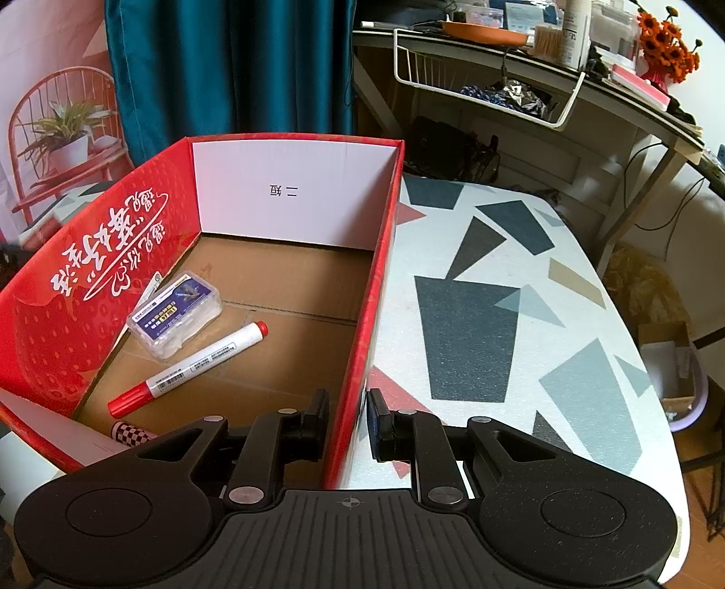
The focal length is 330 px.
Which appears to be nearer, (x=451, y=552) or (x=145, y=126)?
(x=451, y=552)

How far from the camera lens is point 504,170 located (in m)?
0.96

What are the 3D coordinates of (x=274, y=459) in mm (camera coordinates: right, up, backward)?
(-16, -31, -70)

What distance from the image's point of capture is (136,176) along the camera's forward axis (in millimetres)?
236

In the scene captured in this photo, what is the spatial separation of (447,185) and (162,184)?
0.41m

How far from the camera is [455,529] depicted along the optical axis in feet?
0.15

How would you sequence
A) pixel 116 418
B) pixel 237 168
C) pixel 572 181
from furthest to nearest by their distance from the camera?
1. pixel 572 181
2. pixel 237 168
3. pixel 116 418

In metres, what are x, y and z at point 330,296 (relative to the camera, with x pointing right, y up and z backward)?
(-0.014, 0.019, -0.306)

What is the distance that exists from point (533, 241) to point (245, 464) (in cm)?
45.5

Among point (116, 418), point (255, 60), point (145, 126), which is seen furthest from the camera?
point (145, 126)

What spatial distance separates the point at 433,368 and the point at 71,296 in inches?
11.21

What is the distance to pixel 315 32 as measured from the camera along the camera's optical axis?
1.480 feet

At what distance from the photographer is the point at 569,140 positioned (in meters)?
0.76

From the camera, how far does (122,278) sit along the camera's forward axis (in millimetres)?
245

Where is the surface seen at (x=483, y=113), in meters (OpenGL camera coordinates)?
(0.452, 0.671, -0.897)

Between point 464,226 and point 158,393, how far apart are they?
0.39 meters

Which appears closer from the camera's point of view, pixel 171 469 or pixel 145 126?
pixel 171 469

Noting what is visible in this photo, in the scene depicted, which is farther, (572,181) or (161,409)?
(572,181)

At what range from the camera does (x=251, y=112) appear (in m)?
0.50

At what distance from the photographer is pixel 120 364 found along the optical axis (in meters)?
0.24

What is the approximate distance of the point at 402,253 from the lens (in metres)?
0.36

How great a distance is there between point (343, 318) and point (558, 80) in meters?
0.51

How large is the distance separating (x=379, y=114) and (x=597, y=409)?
886 millimetres
